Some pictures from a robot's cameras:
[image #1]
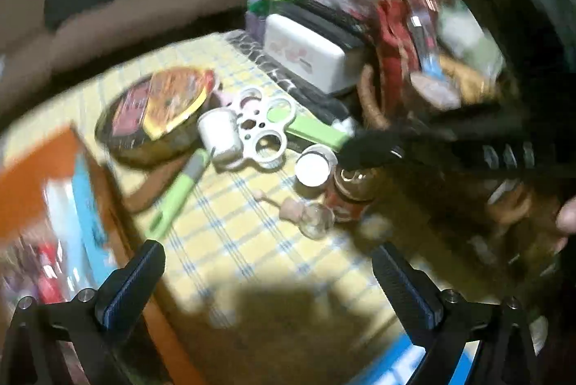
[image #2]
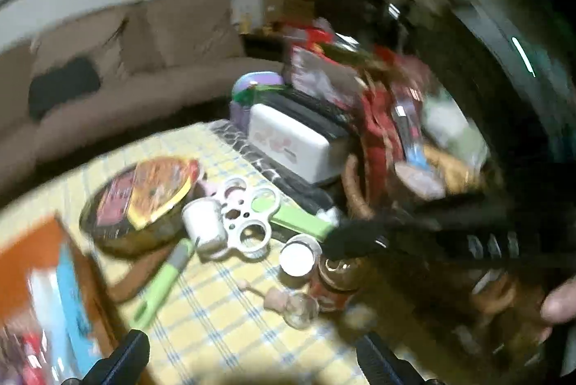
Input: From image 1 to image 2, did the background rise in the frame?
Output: no
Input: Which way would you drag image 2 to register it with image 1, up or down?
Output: up
